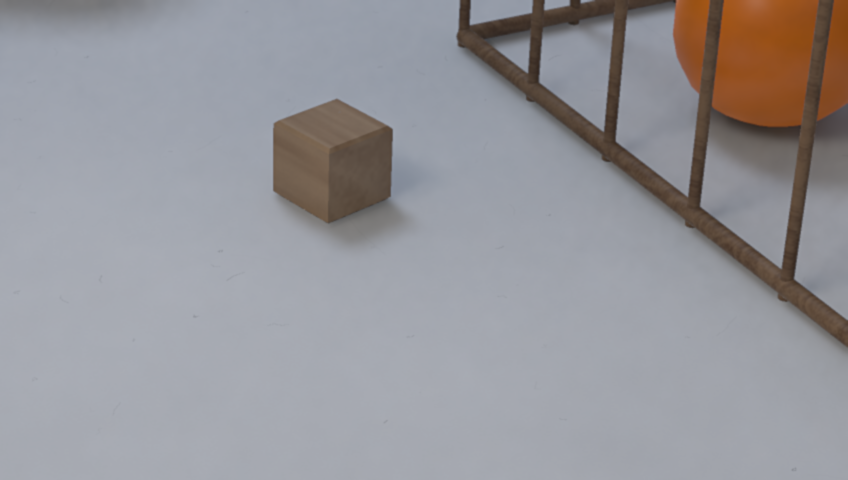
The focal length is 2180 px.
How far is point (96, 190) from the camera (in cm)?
68.5
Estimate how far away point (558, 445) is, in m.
0.576
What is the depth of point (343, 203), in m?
0.672
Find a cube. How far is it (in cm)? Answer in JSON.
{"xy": [332, 160], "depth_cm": 66.1}
